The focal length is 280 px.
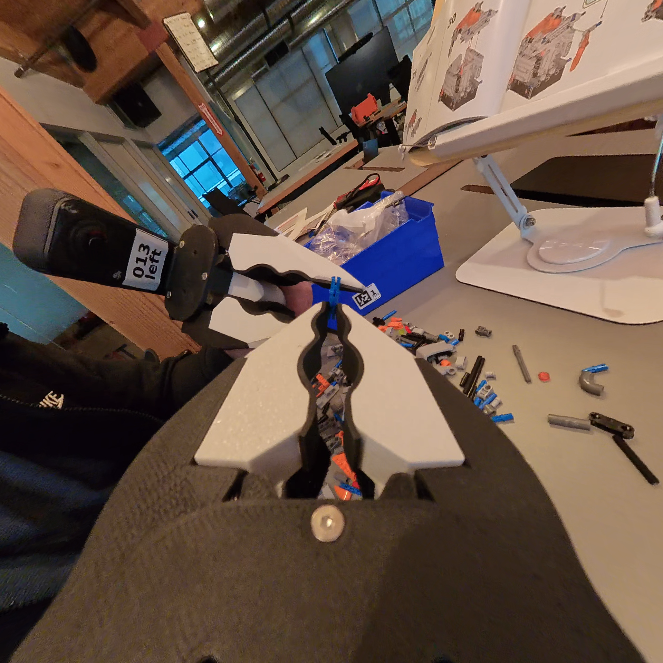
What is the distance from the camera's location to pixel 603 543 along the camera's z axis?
0.163 meters

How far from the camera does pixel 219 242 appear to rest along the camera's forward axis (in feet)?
0.647

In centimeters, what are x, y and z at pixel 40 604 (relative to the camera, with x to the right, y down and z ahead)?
(-23.0, 21.6, 22.0)

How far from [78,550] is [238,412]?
34.3 cm

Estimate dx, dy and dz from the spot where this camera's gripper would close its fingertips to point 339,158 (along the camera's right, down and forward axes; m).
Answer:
(0.050, -1.111, 1.660)

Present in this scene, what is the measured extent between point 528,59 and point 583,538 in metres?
0.351

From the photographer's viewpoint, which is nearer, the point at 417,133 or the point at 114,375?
the point at 417,133

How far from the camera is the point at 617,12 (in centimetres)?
18.1

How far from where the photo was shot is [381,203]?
0.456 m

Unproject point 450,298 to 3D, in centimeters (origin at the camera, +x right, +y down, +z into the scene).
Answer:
(16.4, -4.5, 38.1)

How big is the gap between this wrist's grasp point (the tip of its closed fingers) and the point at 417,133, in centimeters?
30.4

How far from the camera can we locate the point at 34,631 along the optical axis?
42mm

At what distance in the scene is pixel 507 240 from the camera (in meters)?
0.398

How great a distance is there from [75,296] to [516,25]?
34.67 inches

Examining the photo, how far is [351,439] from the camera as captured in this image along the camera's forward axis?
73 millimetres

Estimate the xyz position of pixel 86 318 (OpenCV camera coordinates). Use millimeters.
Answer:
(-2260, -119, 2566)

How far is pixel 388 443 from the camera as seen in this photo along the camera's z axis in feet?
0.221

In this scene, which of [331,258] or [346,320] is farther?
[331,258]

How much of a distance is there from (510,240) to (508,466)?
42.6 centimetres

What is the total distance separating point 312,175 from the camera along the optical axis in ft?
5.677

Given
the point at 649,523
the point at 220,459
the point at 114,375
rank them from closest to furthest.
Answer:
the point at 220,459
the point at 649,523
the point at 114,375

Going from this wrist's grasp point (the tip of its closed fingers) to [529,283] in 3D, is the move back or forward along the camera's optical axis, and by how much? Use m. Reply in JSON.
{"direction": "forward", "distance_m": 0.170}

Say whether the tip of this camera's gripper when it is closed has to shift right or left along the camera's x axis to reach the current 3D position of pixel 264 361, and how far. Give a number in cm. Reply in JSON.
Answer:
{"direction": "left", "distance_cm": 2.3}

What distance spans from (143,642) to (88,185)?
899 mm

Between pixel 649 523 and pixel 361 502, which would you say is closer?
pixel 361 502

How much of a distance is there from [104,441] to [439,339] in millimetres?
412

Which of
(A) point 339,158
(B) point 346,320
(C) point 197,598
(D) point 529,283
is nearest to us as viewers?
(C) point 197,598
